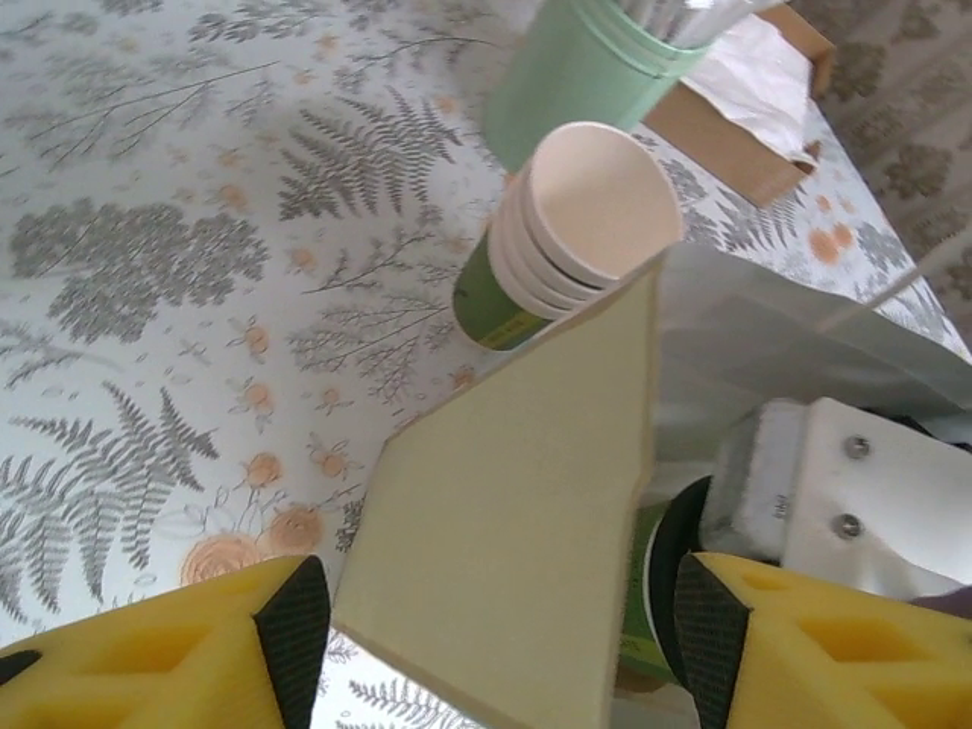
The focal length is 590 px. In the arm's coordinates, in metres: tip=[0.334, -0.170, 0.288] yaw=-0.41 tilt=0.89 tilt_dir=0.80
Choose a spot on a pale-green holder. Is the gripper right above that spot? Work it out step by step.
Pale-green holder: pixel (608, 75)
Going straight down, the gripper lands at: (310, 588)
Offset right in the picture ≈ 0.138 m
Offset up in the picture ≈ 0.300 m
Picture right, in the arm's axes = (cos(yaw), sin(yaw)) = (cos(-0.41), sin(-0.41)) = (0.917, -0.399)
Picture up, in the arm's axes = (-sin(yaw), cos(yaw)) = (0.399, 0.917)
Move = offset right × picture right + offset up × picture up = 0.138 × (0.917, -0.399) + 0.300 × (0.399, 0.917) = (0.246, 0.220) m
Goal = tip + move = (0.334, -0.170) + (0.246, 0.220) = (0.580, 0.050) m
Distance to move = √(0.246² + 0.220²) = 0.330 m
Lined up (within 0.02 m)? 0.330 ≥ 0.02, so no
